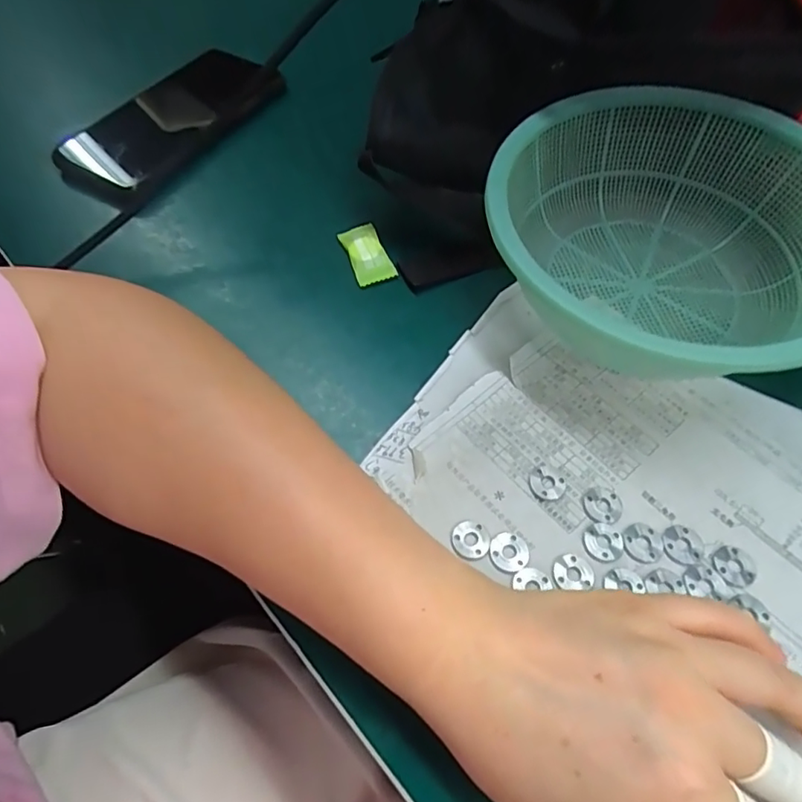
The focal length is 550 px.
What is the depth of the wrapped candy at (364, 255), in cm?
33.3
